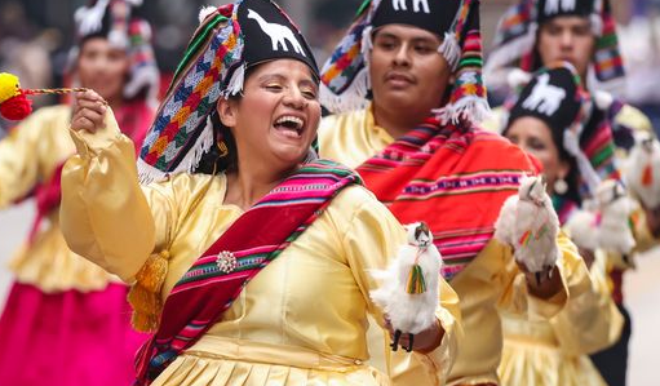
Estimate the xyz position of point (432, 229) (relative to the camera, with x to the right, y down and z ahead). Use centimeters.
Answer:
(30, 10, 1035)

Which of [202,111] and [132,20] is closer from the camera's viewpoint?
[202,111]

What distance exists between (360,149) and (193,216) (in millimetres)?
2447

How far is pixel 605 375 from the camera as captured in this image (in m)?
13.3

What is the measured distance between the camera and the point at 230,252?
830 cm

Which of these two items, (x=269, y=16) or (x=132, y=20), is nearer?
(x=269, y=16)

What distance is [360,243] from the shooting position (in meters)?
8.30

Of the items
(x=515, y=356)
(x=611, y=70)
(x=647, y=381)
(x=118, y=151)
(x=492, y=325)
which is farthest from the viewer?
(x=647, y=381)

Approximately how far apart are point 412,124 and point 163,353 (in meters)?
2.72

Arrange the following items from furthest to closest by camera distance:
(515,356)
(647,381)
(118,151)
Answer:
1. (647,381)
2. (515,356)
3. (118,151)

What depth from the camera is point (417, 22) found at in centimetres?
1084

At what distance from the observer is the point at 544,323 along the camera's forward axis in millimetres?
12495

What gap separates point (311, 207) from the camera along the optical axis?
8.37m

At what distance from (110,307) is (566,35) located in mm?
2327

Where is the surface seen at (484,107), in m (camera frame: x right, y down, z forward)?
(0.46, -0.25, 10.63)

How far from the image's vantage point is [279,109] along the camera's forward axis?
335 inches

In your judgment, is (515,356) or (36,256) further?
(36,256)

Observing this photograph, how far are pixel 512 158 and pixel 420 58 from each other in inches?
18.9

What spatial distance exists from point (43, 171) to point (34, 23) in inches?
1817

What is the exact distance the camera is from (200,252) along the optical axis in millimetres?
8467

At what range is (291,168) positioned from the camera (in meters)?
8.73

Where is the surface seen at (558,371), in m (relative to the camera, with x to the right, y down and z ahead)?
(0.79, 0.61, 12.31)

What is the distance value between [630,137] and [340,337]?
564 centimetres
